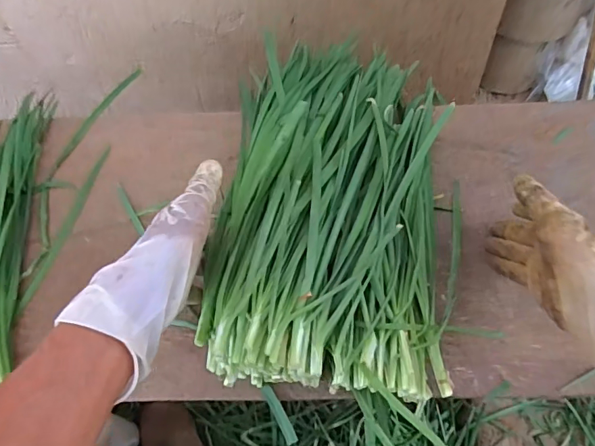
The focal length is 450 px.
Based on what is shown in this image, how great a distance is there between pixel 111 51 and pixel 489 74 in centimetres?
74.4

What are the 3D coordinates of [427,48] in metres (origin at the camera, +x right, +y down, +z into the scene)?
(0.237, -0.316, 0.807)

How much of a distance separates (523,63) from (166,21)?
69.2cm

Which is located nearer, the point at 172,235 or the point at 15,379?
the point at 15,379

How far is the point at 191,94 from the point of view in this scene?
2.985ft

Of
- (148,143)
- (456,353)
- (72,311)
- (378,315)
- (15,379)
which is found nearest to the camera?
(15,379)

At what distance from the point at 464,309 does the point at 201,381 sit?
0.865ft

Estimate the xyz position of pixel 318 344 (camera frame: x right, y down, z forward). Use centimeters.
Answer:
(1.8, 9.7, 36.1)

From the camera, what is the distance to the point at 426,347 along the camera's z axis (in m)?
0.387

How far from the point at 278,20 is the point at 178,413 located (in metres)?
0.701

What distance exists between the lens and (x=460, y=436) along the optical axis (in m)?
0.774

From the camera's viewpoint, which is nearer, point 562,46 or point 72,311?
point 72,311

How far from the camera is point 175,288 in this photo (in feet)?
1.060

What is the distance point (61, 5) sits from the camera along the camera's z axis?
0.730 metres

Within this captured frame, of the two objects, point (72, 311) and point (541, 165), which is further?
point (541, 165)

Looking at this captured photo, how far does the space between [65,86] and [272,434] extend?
2.425 ft

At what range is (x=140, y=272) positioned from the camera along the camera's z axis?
30.0 centimetres

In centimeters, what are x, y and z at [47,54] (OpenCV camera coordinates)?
(-42.7, -29.0, 81.1)

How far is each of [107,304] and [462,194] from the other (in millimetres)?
378

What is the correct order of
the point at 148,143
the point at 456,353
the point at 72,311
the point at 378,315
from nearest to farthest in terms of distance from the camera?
1. the point at 72,311
2. the point at 378,315
3. the point at 456,353
4. the point at 148,143

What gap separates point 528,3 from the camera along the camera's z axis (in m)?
0.772

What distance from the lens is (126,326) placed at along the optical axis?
0.283 metres

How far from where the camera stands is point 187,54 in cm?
82.3
